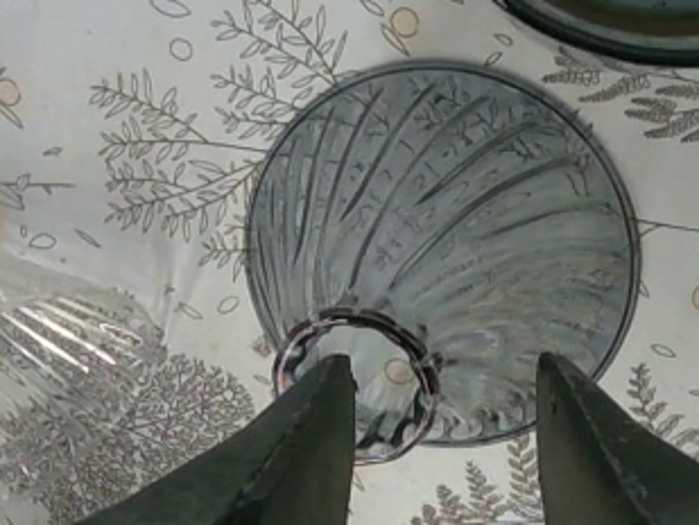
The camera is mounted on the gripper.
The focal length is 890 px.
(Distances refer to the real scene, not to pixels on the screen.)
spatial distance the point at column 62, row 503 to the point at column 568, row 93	20.8 cm
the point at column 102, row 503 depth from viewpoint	29.7 cm
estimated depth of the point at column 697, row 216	22.1 cm
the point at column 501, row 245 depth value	23.7 cm
